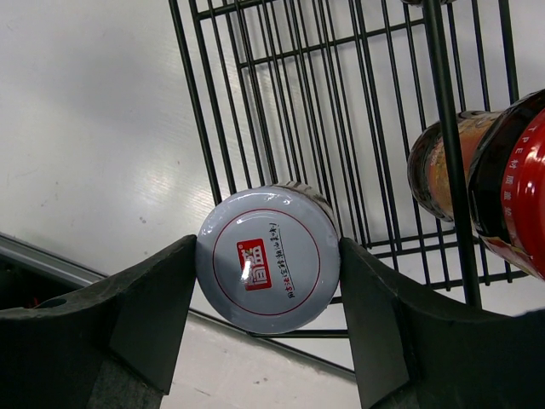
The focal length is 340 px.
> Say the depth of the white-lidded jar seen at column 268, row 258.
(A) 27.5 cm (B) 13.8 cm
(B)
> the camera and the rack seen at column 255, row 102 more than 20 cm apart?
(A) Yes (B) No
(A)
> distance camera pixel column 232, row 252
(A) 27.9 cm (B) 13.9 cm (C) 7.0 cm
(B)
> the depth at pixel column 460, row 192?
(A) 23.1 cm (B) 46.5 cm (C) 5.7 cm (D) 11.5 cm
(D)
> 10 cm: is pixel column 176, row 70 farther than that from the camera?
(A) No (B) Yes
(B)
